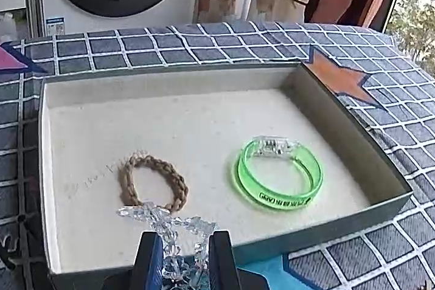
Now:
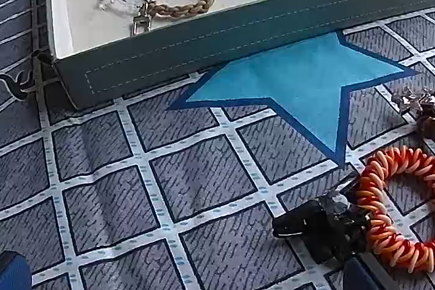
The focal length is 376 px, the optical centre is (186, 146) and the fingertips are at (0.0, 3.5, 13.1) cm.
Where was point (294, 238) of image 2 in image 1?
out of view
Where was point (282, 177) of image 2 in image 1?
out of view
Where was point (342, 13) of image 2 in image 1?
[293, 245]
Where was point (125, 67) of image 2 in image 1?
[105, 281]
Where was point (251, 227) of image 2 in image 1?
out of view
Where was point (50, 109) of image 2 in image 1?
out of view
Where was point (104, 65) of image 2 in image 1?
[89, 280]
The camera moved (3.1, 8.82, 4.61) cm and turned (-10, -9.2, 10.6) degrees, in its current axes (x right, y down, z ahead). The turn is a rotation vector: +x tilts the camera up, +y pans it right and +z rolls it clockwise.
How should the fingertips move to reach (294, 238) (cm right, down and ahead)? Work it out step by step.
In image 1: out of view, so can't triangulate
Depth ~ 13.9 cm
Right of the camera ~ 4.2 cm
Down from the camera ~ 3.6 cm
From the fingertips = (right, down, depth) - fingertips = (4.2, 3.6, 13.9) - (0.0, 3.5, 13.1) = (4.2, 0.1, 0.8) cm
Between the fingers? maybe
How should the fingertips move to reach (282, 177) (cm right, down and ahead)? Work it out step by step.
In image 1: out of view, so can't triangulate
Depth ~ 15.7 cm
Right of the camera = (x - centre x) * depth / focal length = (282 - 186) * 15.7 / 376 = 4.0 cm
Down from the camera = (y - centre y) * depth / focal length = (177 - 146) * 15.7 / 376 = 1.3 cm
From the fingertips = (right, down, depth) - fingertips = (4.0, 1.3, 15.7) - (0.0, 3.5, 13.1) = (4.0, -2.2, 2.6) cm
Between the fingers? no
